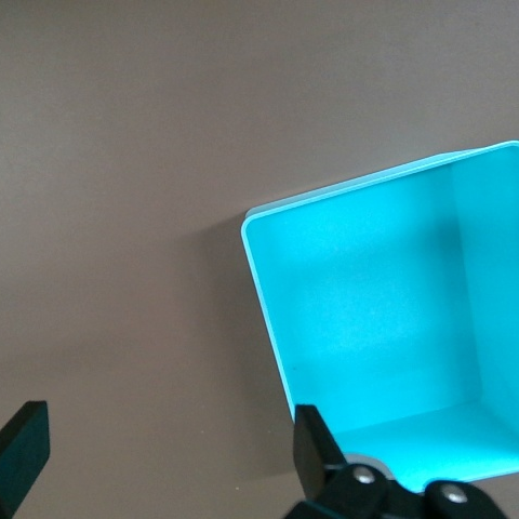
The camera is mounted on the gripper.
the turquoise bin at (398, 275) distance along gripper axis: 301 mm
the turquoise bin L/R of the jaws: right
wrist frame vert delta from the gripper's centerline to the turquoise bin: 9 mm up
